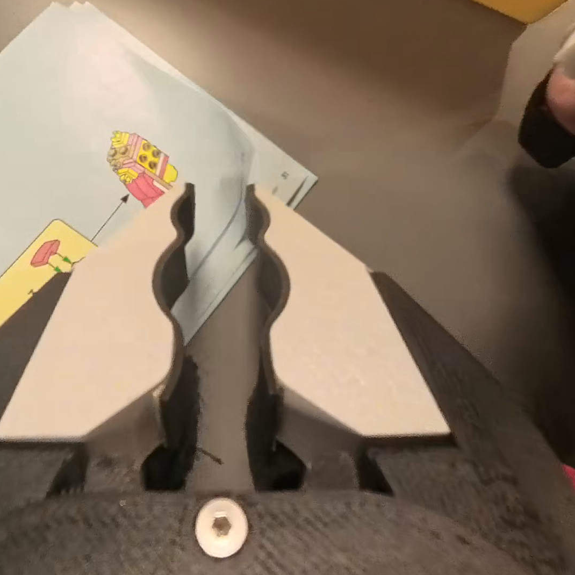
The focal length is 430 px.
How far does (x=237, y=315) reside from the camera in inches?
6.50

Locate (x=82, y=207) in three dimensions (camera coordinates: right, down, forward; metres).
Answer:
(-0.079, -0.031, 0.153)

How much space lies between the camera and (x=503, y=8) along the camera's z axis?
20.5 cm

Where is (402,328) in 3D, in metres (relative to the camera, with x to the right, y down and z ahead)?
(0.021, 0.007, 0.088)

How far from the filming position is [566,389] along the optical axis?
0.634ft

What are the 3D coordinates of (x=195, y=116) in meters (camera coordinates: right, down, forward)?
(-0.039, -0.071, 0.169)

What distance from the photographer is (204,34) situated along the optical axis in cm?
17.4

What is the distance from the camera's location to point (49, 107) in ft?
0.505

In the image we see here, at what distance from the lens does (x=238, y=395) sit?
0.532 ft

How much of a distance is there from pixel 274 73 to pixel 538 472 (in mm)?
167

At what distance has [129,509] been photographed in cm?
5.3

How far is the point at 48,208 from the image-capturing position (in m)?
0.150

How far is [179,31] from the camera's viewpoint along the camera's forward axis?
17.1 centimetres

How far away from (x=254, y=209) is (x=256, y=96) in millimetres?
79
